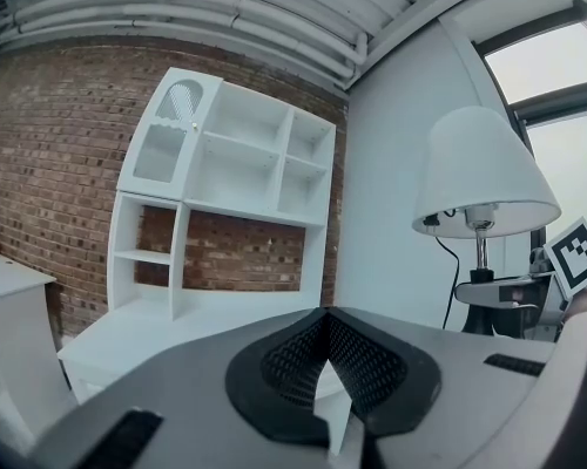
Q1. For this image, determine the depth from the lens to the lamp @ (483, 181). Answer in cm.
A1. roughly 11.6 centimetres

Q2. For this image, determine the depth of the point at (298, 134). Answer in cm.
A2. roughly 108.7 centimetres

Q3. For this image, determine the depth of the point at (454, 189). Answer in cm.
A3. roughly 14.5 centimetres

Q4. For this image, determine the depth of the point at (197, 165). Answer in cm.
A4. roughly 81.9 centimetres

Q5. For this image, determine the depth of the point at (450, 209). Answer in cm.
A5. roughly 14.9 centimetres

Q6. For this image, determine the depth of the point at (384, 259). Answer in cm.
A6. roughly 90.6 centimetres

